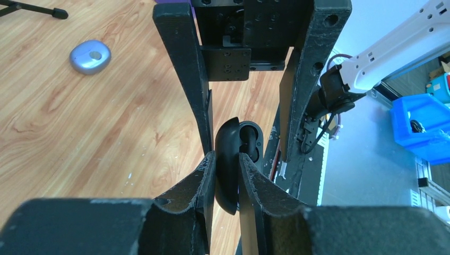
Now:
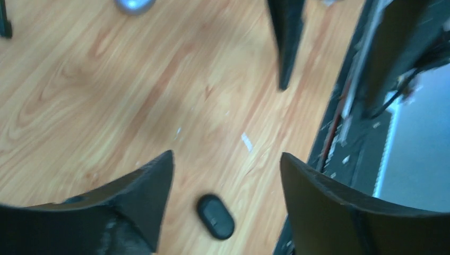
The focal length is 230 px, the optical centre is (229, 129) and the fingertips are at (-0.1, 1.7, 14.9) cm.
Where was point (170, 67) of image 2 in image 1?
[123, 117]
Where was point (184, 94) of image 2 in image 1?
[135, 142]
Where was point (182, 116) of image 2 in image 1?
[133, 162]
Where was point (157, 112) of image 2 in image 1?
[108, 160]
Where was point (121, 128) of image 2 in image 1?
[71, 177]
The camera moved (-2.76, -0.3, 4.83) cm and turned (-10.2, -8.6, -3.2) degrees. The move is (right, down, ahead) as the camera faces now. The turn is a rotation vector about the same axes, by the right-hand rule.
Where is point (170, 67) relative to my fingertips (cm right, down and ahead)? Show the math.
Same point in image 1: (123, 117)
Lens distortion: small
Corrected for the turn = (123, 117) rotated by (10.2, 8.6, 3.2) degrees = (162, 72)
Parallax in x = 162 − 170 = -8 px, too small to triangulate
Depth by eye ≈ 33.9 cm
Right of the camera = (x − centre x) × depth / focal length = (170 − 229) × 33.9 / 230 = -8.7 cm
Down from the camera = (y − centre y) × depth / focal length = (67 − 129) × 33.9 / 230 = -9.1 cm
From the fingertips = (right, down, depth) − fingertips = (-8.7, -9.1, 33.9) − (-0.1, 1.7, 14.9) = (-8.6, -10.8, 19.0) cm
Is that point where the fingertips would close? no
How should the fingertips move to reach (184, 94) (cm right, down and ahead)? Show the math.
Same point in image 1: (135, 142)
Lens distortion: small
Corrected for the turn = (135, 142) rotated by (10.2, 8.6, 3.2) degrees = (173, 97)
Parallax in x = 173 − 184 = -11 px
Pixels from centre = 173 − 229 = -56 px
Depth = (focal length × move right − pixels from centre × move ahead) / parallax = (230 × (-2.76) − (-56) × 4.83) / (-11) = (-634.8 − (-270.48)) / (-11) = -364.32 / (-11) = 33.1 cm
Right of the camera = (x − centre x) × depth / focal length = (184 − 229) × 33.1 / 230 = -6.5 cm
Down from the camera = (y − centre y) × depth / focal length = (94 − 129) × 33.1 / 230 = -5.0 cm
From the fingertips = (right, down, depth) − fingertips = (-6.5, -5.0, 33.1) − (-0.1, 1.7, 14.9) = (-6.4, -6.7, 18.2) cm
Is that point where the fingertips would close? no
